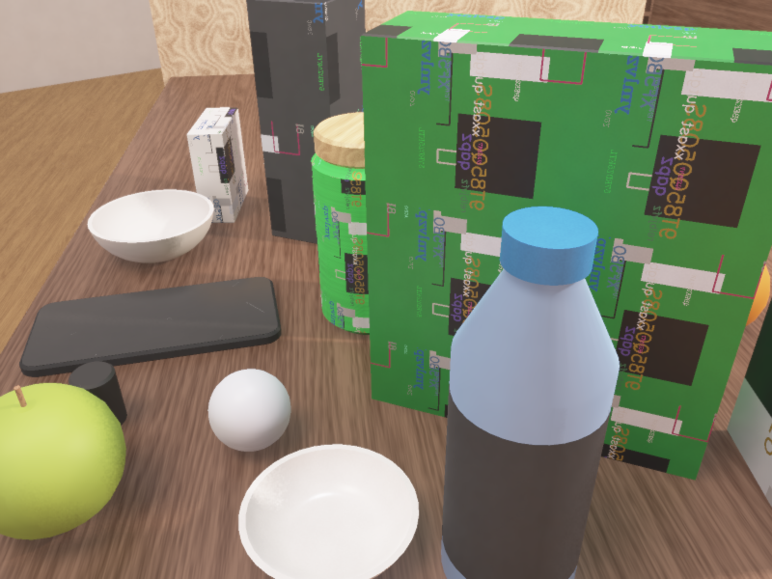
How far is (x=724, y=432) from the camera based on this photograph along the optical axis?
374mm

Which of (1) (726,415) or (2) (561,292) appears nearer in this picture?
(2) (561,292)

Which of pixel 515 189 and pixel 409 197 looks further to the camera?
pixel 409 197

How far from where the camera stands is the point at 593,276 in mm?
308

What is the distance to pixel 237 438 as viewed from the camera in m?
0.344

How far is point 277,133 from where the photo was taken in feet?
1.719

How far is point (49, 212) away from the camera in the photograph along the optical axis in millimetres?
2030

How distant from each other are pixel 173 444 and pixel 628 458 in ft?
0.790

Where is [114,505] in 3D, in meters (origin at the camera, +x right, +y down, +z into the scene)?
(-0.133, 0.106, 0.336)

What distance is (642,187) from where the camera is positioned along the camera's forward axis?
281 mm

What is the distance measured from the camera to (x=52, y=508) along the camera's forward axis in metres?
0.291

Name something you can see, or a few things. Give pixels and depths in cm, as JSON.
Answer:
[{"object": "bottle", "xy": [528, 406], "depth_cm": 22.2}, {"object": "box", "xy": [219, 161], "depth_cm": 56.9}]

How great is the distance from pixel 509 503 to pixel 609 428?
0.122 metres

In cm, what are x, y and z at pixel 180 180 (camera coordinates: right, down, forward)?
(-20.4, -10.8, 68.0)

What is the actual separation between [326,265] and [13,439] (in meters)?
0.204

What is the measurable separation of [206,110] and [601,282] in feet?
1.389

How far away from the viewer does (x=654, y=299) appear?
303mm
